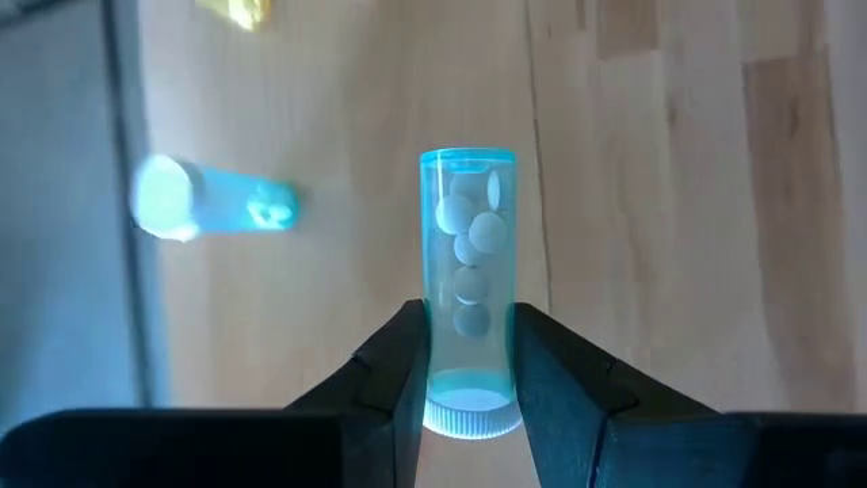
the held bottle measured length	63 mm
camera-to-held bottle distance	94 mm
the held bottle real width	20 mm
